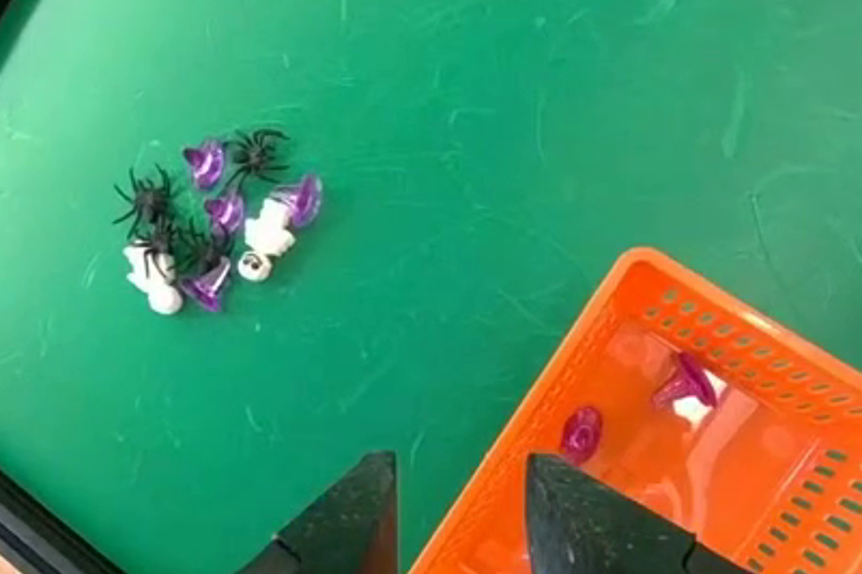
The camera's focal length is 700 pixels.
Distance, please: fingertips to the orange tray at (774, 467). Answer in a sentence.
Distance from the claw tips to the orange tray at (774, 467) is estimated at 20 cm.
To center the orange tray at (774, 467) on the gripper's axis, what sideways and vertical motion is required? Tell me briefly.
Move 13 cm right and 7 cm down.
